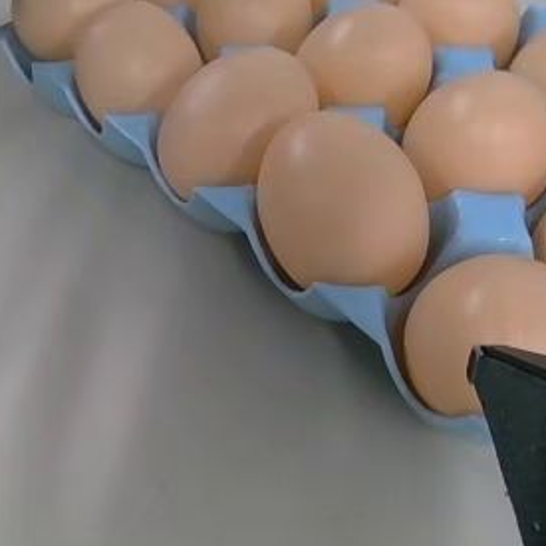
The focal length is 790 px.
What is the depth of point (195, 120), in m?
0.218
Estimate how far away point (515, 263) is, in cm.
17.1
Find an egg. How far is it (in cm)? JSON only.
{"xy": [344, 215], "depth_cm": 18.8}
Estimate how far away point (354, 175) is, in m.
0.190
